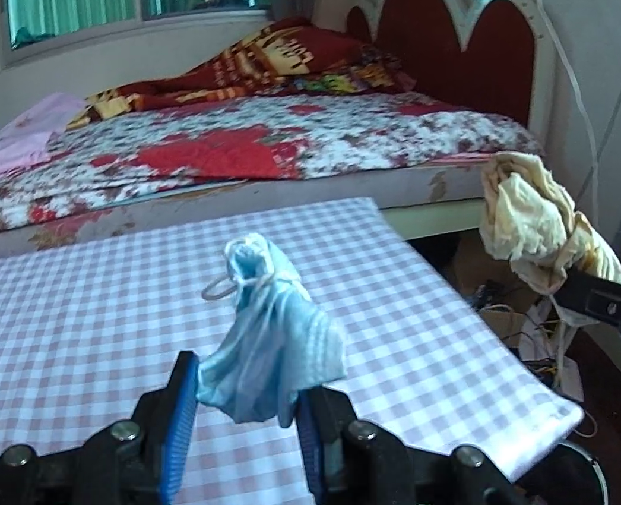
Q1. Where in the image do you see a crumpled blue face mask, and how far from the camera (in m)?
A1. (272, 341), 0.108 m

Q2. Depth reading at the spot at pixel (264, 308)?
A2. Roughly 0.115 m

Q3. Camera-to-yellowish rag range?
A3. Roughly 0.134 m

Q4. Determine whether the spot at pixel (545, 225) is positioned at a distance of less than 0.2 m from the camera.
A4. Yes

